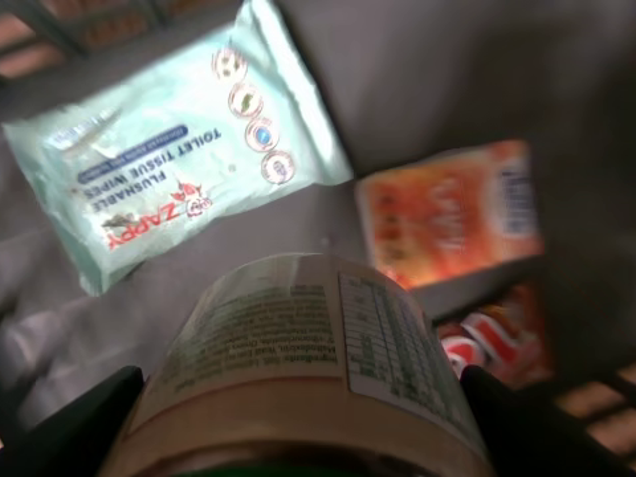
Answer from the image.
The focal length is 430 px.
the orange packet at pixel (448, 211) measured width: 5.4cm.
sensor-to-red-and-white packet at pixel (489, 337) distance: 20.8cm.
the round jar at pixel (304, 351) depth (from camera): 6.9cm.
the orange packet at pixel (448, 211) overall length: 7.8cm.
